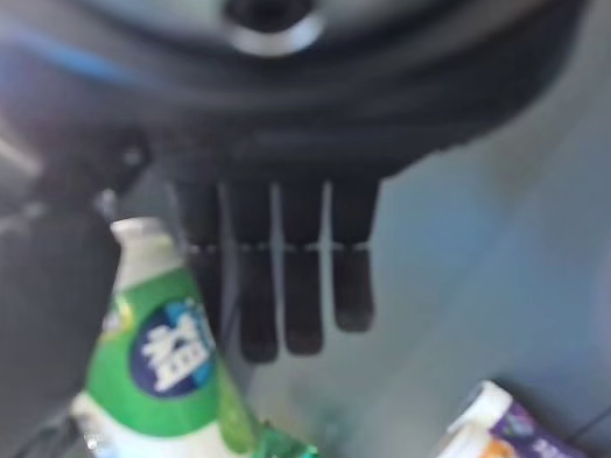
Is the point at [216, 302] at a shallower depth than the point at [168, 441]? no
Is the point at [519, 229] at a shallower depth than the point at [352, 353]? yes
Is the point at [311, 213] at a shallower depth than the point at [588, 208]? yes
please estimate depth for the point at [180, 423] 7.9 cm
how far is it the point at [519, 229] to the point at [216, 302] 23.9 cm
